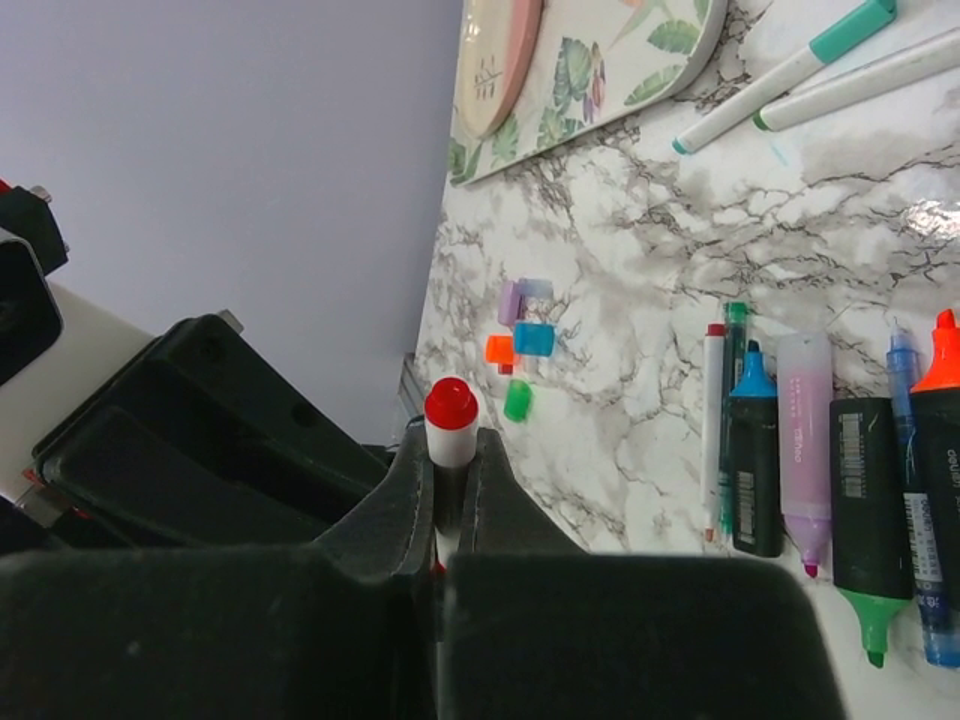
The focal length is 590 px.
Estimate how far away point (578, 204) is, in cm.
46.0
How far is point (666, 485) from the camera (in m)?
0.344
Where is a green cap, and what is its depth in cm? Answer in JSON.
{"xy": [518, 401], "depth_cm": 51.5}
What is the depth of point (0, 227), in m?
0.138
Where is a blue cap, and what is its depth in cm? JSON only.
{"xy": [755, 383], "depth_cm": 27.3}
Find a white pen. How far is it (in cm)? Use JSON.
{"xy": [927, 59], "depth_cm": 21.4}
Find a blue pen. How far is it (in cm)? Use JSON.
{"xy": [927, 569], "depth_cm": 20.2}
